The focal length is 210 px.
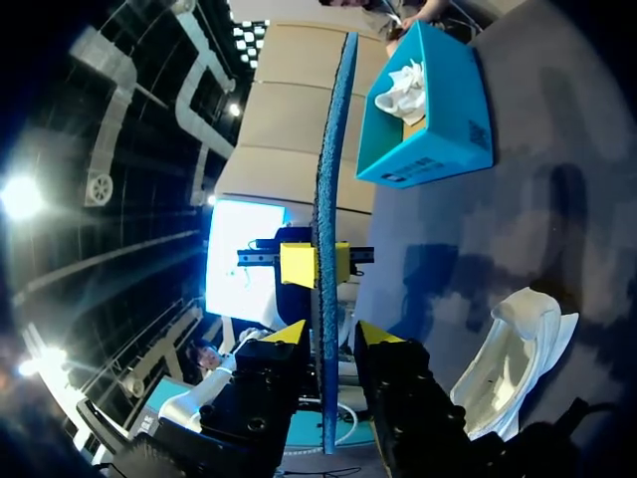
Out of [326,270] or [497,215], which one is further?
[497,215]

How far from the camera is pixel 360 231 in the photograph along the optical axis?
1.949 metres

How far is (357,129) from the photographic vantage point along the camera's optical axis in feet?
6.692

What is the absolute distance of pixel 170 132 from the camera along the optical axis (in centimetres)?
286.1

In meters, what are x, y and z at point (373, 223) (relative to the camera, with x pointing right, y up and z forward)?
(0.158, 0.083, 0.797)

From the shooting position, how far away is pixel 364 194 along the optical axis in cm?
196.6

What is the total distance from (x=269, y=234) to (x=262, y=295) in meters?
0.536

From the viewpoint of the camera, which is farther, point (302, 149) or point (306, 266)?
point (302, 149)

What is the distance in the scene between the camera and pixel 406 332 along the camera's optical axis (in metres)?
0.456

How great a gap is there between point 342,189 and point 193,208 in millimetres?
4087

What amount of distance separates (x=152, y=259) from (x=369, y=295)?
14.765 ft

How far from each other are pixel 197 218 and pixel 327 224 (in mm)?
5437

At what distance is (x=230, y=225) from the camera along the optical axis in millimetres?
1639

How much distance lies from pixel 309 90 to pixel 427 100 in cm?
225.7

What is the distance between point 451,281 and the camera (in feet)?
1.110

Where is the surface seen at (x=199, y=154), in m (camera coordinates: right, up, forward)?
(-3.167, 2.139, 3.906)

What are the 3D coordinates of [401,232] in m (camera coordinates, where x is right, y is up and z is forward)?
(0.193, 0.035, 0.567)

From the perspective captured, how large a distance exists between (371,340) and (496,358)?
0.210 m

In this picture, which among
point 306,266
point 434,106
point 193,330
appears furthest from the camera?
point 193,330

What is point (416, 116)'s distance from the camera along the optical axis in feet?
1.476

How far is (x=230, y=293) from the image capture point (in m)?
1.670

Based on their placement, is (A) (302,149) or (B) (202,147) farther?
(B) (202,147)

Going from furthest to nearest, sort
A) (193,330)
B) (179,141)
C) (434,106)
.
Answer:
(193,330) > (179,141) > (434,106)
